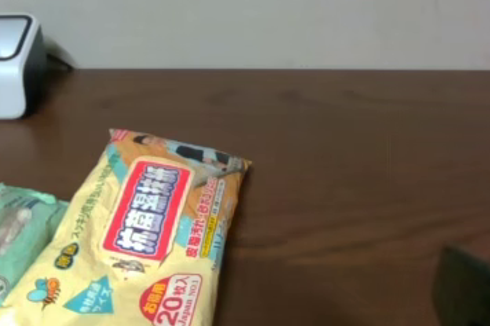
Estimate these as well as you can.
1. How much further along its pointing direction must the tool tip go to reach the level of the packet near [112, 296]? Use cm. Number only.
12.8
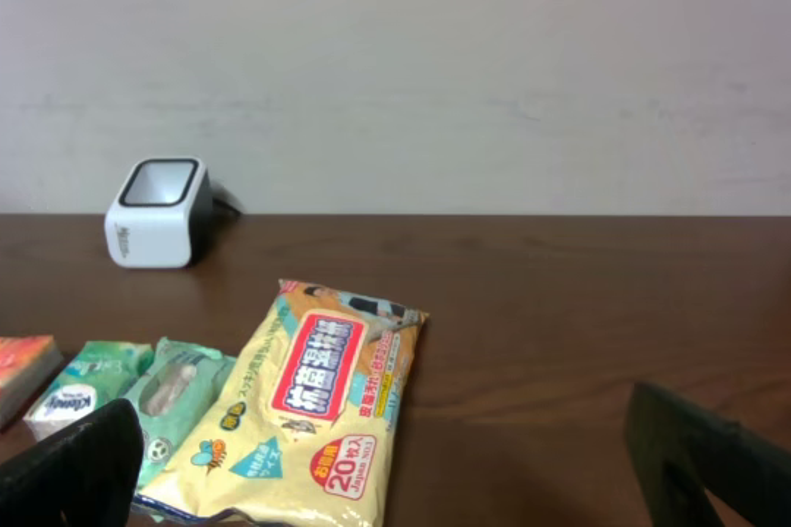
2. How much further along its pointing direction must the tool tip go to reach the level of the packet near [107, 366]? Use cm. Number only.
18.7
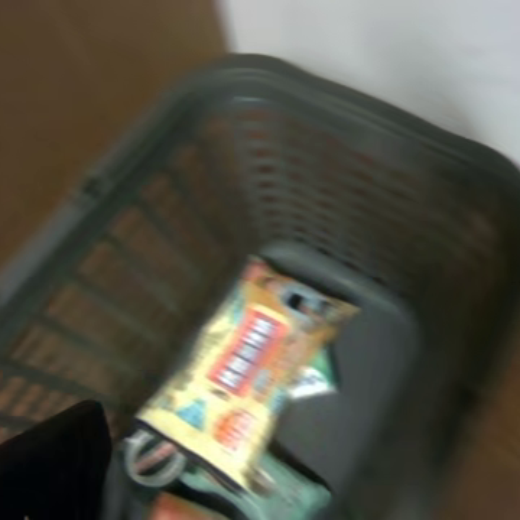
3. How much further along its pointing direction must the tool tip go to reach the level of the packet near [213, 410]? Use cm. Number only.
27.0
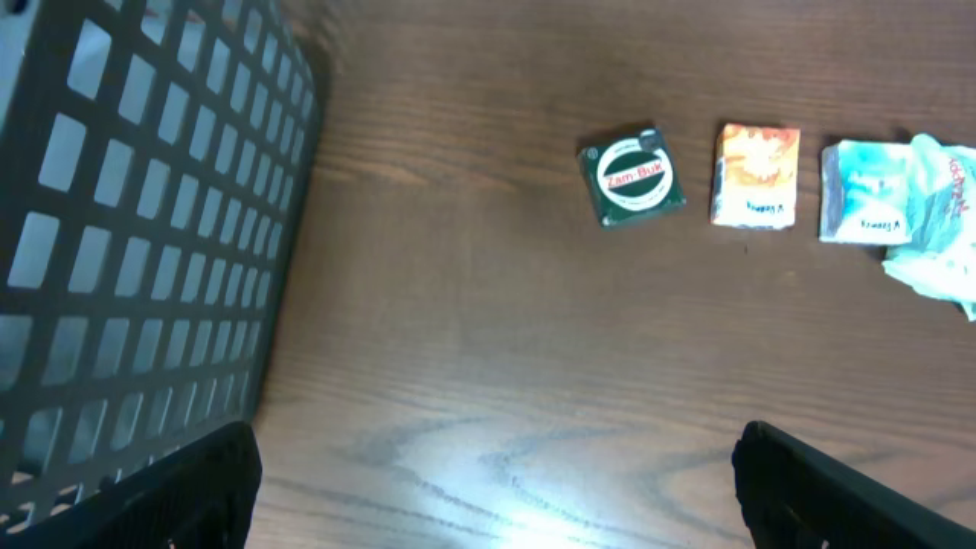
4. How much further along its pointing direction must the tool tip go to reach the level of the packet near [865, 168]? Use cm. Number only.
28.2
